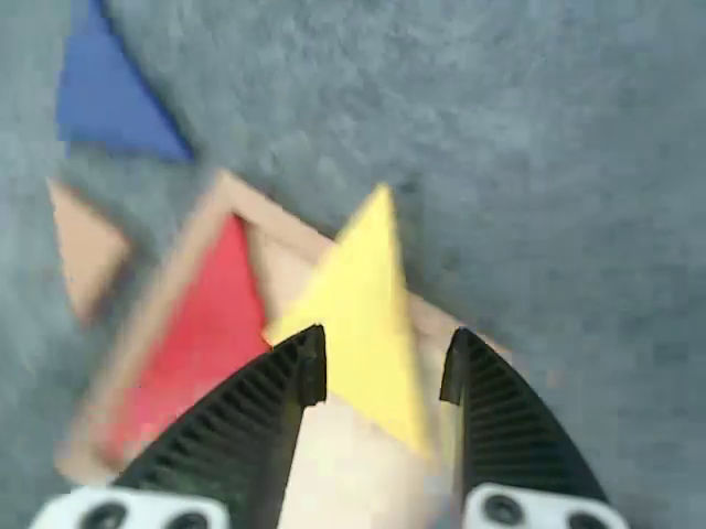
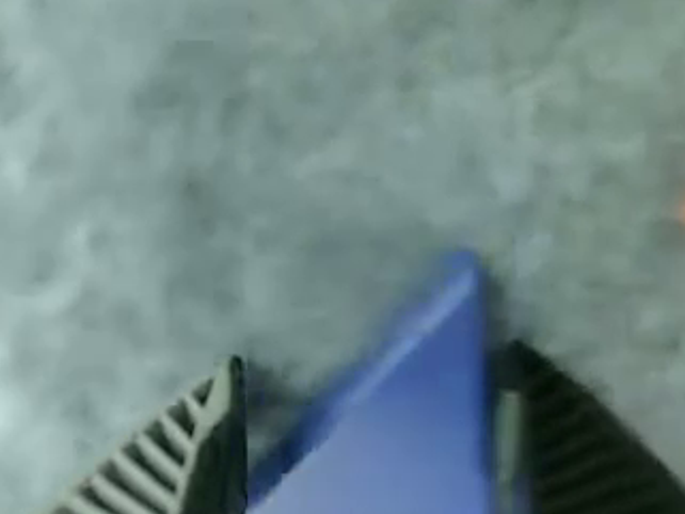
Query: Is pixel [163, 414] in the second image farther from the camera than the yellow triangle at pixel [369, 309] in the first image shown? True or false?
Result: false
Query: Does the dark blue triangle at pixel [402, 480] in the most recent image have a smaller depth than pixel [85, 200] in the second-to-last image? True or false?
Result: true
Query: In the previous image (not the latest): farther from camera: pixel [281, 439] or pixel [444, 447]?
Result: pixel [444, 447]
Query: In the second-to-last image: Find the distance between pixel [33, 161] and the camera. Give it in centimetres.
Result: 21.1 cm
